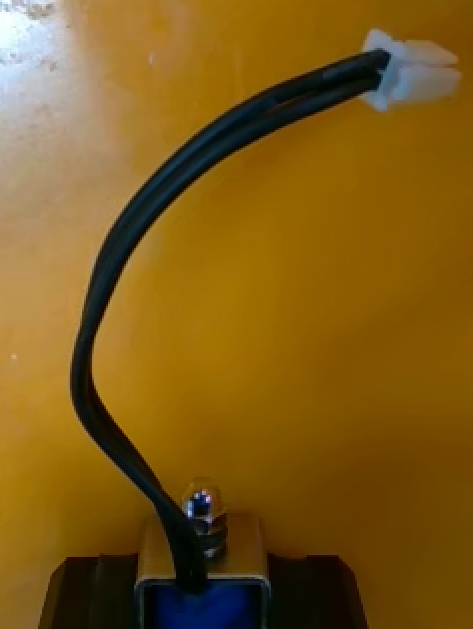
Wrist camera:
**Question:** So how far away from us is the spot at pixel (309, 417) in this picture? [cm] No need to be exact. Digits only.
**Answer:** 10

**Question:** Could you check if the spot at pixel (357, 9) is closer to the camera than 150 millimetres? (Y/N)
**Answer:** Y

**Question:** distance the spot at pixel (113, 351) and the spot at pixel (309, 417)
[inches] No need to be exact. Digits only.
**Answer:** 1

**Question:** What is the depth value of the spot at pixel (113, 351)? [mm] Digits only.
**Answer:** 100

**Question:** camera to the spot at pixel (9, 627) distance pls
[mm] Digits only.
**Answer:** 112

